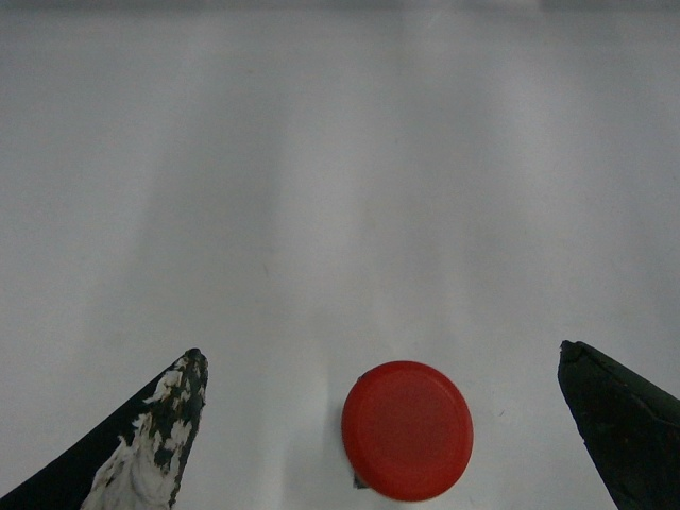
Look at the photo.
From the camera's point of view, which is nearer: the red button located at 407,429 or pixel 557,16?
The red button located at 407,429.
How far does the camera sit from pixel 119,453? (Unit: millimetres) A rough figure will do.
68 millimeters.
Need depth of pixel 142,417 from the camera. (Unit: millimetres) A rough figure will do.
74 millimeters.
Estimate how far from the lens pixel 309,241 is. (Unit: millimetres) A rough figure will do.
240 millimeters.
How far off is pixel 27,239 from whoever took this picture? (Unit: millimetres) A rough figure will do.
242 millimeters.
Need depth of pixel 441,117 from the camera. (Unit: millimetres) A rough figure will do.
287 millimeters.
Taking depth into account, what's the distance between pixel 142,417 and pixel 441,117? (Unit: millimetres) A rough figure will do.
265 millimeters.
